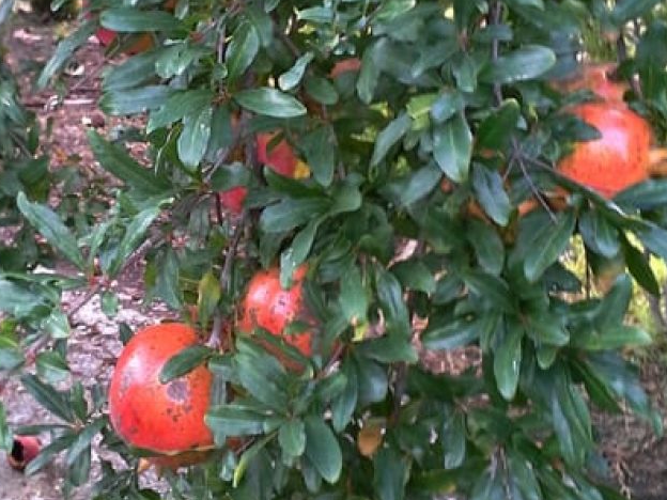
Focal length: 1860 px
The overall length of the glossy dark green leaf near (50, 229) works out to 6.3 cm.
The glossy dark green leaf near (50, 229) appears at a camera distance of 117.4 cm.
